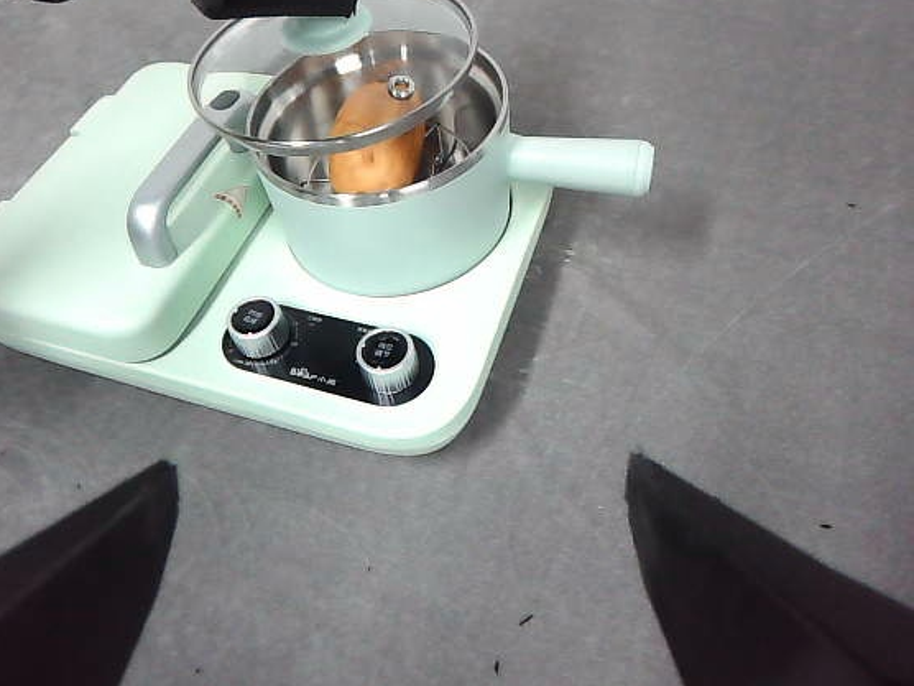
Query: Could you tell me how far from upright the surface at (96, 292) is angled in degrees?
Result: 86°
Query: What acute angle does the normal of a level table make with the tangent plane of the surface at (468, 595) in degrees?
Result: 90°
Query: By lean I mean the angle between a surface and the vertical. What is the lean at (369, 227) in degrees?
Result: 1°
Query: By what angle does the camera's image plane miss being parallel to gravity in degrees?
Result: 55°
